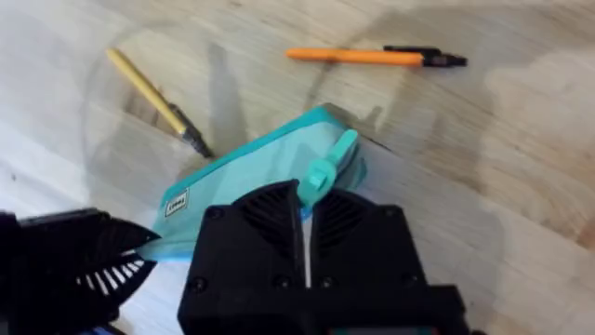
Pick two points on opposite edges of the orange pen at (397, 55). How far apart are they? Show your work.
Physical size ≈ 14.5 cm
Edges: (285, 52), (464, 58)
Apparent size = sqrt((464 - 285)^2 + (58 - 52)^2) = 179 px
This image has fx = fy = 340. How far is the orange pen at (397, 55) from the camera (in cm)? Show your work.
Depth = focal length * physical size / apparent size = 340 * 14.5 / 179 = 27.5 cm
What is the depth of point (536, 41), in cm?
25.5
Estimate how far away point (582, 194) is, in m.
0.274
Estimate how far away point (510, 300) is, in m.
0.310
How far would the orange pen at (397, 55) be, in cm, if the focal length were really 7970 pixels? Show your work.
Depth = focal length * physical size / apparent size = 7970 * 14.5 / 179 = 645.6 cm
